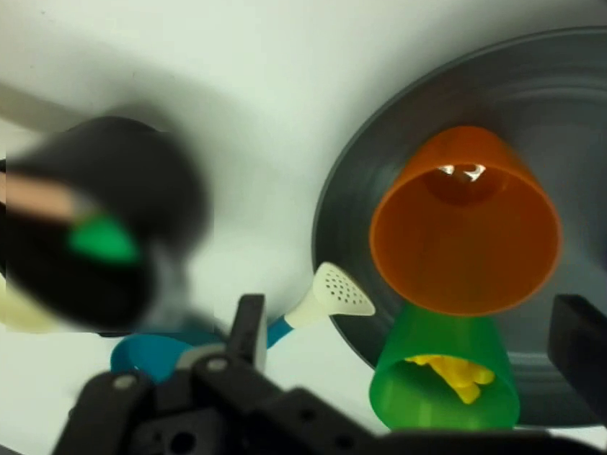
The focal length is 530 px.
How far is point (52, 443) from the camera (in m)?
0.576
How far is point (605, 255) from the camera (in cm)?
29.9
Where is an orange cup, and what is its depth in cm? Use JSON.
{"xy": [466, 223], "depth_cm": 28.7}
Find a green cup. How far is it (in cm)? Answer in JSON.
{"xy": [414, 399], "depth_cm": 32.4}
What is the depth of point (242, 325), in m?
0.135
